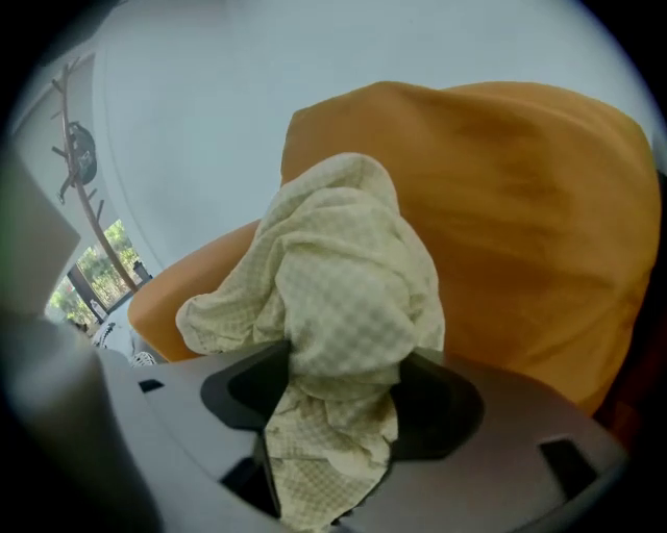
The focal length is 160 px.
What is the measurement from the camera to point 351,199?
0.08 m

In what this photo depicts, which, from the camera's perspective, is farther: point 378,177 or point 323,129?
point 323,129

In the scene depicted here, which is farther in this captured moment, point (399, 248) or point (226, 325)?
point (226, 325)

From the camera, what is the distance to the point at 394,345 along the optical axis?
0.199ft

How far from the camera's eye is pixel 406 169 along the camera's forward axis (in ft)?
0.27

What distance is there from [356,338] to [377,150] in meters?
0.12

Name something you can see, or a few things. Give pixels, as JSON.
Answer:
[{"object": "orange sofa", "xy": [521, 229]}]

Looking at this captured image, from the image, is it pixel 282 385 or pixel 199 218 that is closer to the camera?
pixel 282 385

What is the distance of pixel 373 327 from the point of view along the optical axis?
62 mm

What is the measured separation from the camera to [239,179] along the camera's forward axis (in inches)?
29.38

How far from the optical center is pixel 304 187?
0.09 m

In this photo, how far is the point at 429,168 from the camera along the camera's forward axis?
74 mm

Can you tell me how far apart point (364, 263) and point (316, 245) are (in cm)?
2.7

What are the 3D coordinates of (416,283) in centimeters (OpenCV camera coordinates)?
(3.7, 0.8, 6.9)

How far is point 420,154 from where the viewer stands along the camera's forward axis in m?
0.08

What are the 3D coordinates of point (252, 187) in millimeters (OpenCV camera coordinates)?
(-511, -473, 807)

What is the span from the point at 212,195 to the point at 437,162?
41.29 inches

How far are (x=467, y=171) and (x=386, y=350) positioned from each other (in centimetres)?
10.0
